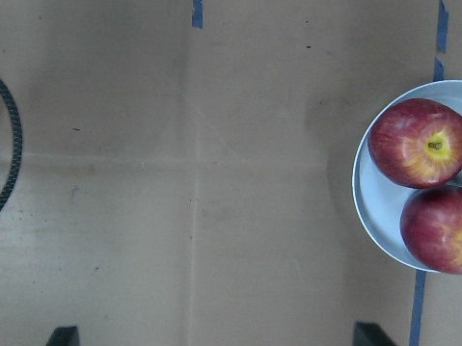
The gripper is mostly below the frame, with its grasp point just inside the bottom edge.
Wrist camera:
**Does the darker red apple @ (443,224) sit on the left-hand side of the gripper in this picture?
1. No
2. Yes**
1

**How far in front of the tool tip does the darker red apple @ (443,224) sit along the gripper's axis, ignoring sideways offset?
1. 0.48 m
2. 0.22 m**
2

